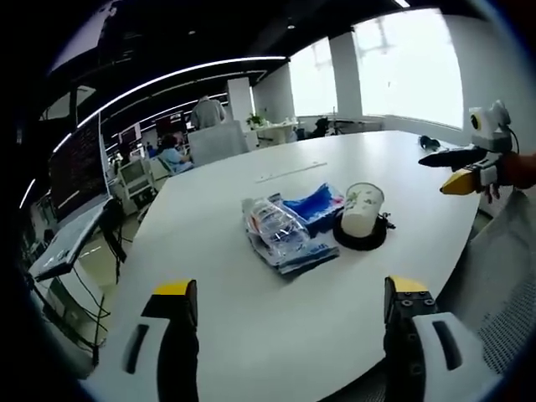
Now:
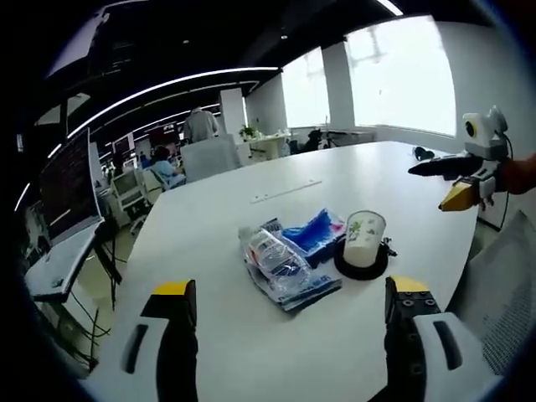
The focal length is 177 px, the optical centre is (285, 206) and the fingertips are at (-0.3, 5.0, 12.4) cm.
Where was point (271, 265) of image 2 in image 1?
[271, 231]
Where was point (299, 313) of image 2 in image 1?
[296, 278]
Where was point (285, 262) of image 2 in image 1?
[284, 228]
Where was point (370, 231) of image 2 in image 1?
[367, 201]
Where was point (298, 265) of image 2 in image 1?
[296, 230]
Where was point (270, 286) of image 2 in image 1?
[269, 252]
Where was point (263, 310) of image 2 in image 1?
[261, 275]
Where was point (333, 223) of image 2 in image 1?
[334, 197]
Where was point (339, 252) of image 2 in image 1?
[338, 223]
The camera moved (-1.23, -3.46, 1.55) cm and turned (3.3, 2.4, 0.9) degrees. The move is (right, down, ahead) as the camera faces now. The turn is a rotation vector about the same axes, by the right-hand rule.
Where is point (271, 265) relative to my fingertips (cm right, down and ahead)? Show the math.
Same point in image 1: (271, 231)
Lens distortion: too large to triangulate
Estimated depth ≈ 25.5 cm
Right of the camera ≈ -2.1 cm
Down from the camera ≈ 8.8 cm
Offset = (right, down, depth) - fingertips = (-2.1, 8.8, 25.5) - (-0.3, 5.0, 12.4) = (-1.8, 3.8, 13.1) cm
Would the fingertips close on that exact spot? no
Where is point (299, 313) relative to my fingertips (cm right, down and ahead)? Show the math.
Same point in image 1: (296, 278)
Lens distortion: too large to triangulate
Estimated depth ≈ 21.9 cm
Right of the camera ≈ 2.0 cm
Down from the camera ≈ 15.3 cm
Offset = (right, down, depth) - fingertips = (2.0, 15.3, 21.9) - (-0.3, 5.0, 12.4) = (2.3, 10.3, 9.5) cm
Would the fingertips close on that exact spot? no
